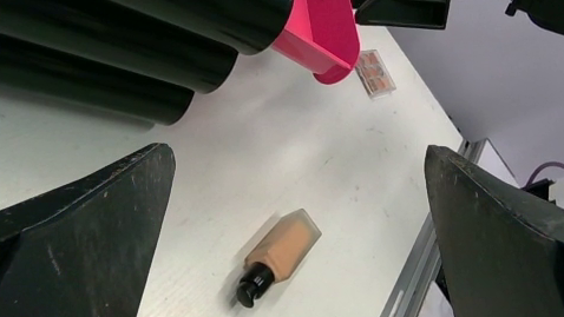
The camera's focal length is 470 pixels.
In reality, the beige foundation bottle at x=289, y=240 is 3.7 centimetres wide.
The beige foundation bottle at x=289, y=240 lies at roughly 40.5 centimetres from the camera.
